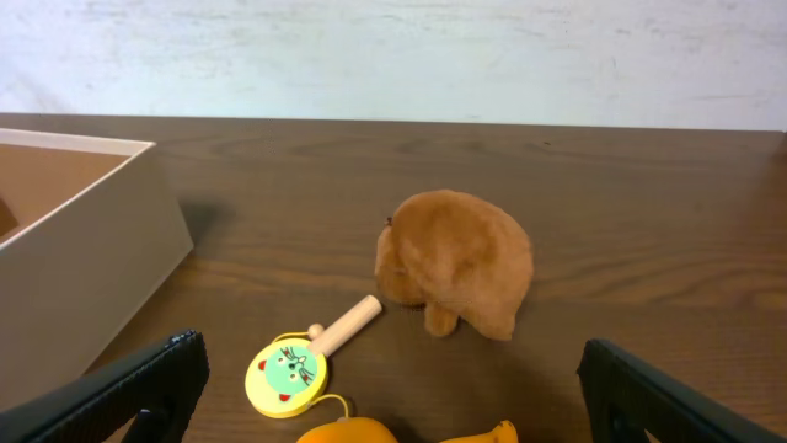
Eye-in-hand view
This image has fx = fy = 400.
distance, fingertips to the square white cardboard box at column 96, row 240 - 24.4 centimeters
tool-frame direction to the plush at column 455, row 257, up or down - Down
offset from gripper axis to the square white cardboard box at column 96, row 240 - Left by 18.7 centimeters, down by 4.5 centimeters
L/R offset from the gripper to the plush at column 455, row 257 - Right by 3.9 centimeters
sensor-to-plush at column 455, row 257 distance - 24.5 centimeters
